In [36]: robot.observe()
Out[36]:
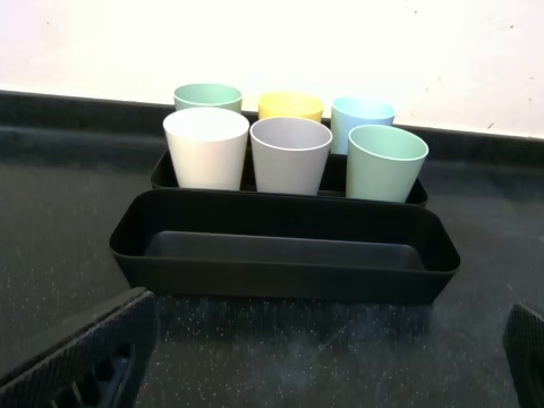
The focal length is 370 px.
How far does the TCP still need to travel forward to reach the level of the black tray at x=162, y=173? 243 mm.
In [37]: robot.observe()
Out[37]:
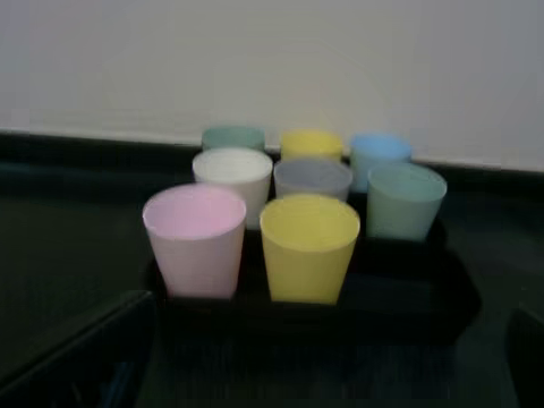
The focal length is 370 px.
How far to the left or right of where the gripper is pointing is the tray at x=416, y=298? 83 mm to the right.
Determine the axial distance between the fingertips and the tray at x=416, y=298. 195 mm.
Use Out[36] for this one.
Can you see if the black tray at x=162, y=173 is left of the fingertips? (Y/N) Y.
